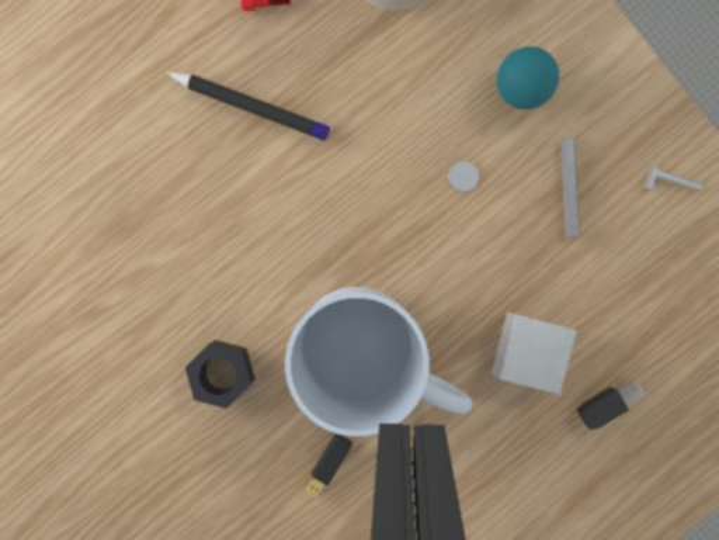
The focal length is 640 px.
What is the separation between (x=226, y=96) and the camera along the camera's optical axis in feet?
1.39

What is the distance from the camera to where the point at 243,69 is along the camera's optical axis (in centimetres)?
43.4

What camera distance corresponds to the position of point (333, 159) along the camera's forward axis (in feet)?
1.43

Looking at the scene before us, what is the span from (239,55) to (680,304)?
346mm

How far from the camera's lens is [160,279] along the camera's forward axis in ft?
1.43

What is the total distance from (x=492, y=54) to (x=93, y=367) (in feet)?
1.14

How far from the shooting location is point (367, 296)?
13.84 inches

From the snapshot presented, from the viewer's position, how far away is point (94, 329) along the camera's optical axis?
0.44 m

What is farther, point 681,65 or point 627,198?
point 681,65

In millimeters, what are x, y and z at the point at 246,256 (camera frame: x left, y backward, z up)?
(77, -436, 9)

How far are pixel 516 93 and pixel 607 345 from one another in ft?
0.59

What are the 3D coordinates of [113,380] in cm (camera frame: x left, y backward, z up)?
(16.9, -43.6, -7.5)

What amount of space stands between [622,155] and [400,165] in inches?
5.99

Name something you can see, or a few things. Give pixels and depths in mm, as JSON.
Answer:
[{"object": "mug", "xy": [363, 364], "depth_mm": 433}, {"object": "coin", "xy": [464, 176], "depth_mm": 434}, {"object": "ball", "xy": [528, 78], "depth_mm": 397}, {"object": "block", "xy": [534, 353], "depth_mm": 413}, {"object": "nut", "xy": [202, 381], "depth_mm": 423}, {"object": "plug", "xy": [329, 463], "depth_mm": 427}]

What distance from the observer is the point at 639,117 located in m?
0.44

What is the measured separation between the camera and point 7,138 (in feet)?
1.42

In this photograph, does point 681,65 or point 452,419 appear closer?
point 452,419

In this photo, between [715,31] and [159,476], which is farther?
[715,31]
